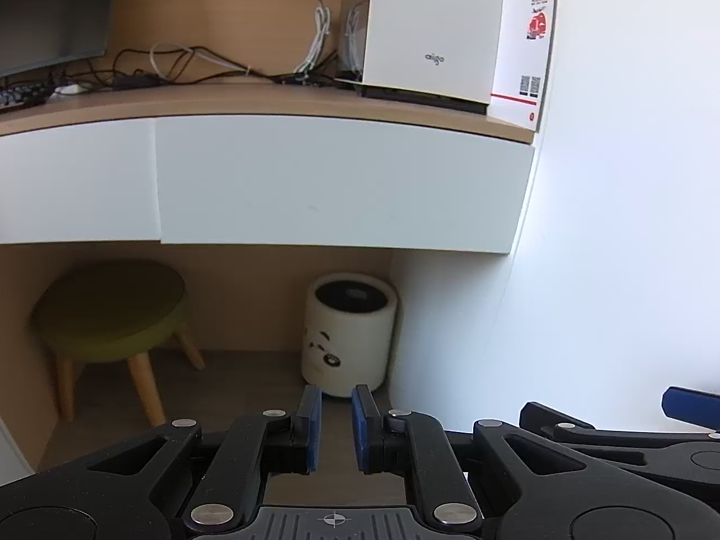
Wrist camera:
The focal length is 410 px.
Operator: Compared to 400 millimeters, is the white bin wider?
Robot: no
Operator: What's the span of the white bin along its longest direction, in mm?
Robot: roughly 384 millimeters
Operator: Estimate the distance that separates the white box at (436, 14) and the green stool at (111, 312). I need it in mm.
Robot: roughly 964 millimeters
